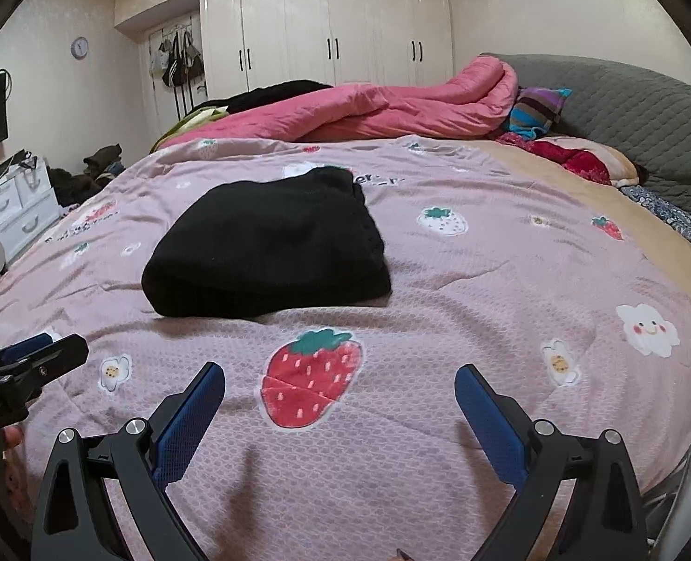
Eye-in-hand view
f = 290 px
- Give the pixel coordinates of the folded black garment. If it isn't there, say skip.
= x=268, y=252
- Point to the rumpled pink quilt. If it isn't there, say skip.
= x=366, y=112
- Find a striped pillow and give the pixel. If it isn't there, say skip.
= x=538, y=110
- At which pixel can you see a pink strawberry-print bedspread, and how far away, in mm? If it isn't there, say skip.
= x=482, y=284, 212 mm
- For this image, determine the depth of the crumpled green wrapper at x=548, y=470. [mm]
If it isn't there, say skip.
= skip
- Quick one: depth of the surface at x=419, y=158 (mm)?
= 592
